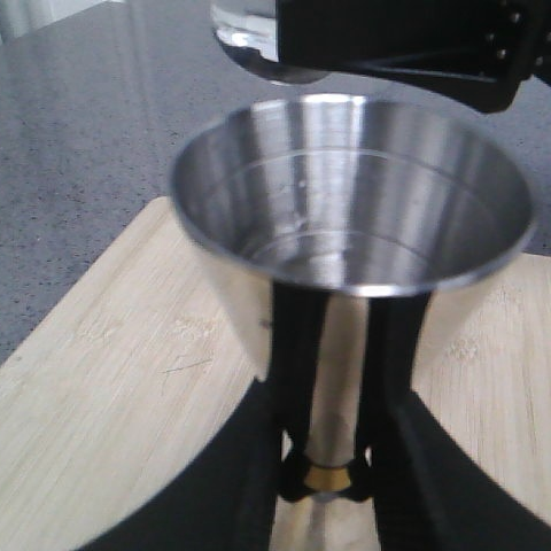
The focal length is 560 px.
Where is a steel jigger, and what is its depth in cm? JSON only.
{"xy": [352, 223], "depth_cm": 9.8}
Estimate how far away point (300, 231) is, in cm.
9.7
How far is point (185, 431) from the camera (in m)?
0.216
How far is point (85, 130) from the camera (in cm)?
45.6
